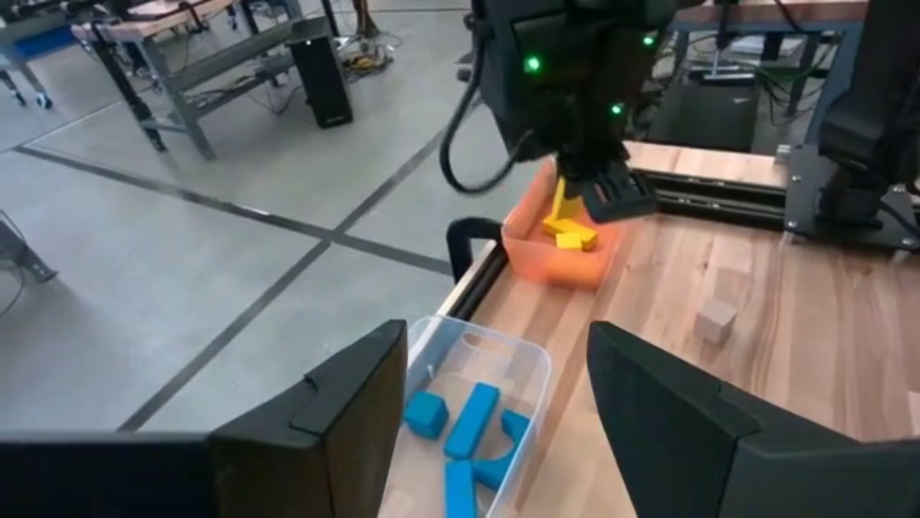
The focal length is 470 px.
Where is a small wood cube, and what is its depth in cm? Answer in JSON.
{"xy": [716, 314], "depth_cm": 46.8}
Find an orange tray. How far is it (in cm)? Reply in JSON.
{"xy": [572, 268], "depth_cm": 55.3}
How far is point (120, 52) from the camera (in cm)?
332.8
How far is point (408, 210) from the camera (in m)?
2.494
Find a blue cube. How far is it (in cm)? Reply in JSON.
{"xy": [426, 409], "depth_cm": 43.2}
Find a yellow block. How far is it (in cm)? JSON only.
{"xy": [567, 239], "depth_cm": 58.6}
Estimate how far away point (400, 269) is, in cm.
213.3
